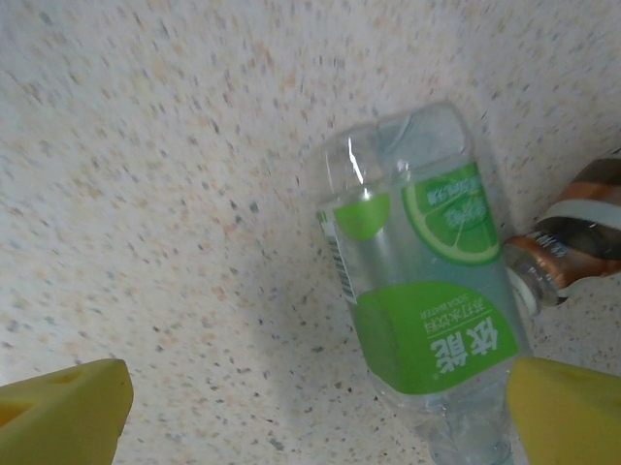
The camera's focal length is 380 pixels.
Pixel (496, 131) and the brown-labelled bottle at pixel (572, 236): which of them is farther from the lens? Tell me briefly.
Pixel (496, 131), I'd say.
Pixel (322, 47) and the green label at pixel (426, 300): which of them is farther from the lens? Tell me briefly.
Pixel (322, 47), I'd say.
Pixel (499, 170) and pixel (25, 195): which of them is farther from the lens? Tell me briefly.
Pixel (499, 170), I'd say.
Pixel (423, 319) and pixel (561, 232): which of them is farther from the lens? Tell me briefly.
Pixel (561, 232), I'd say.
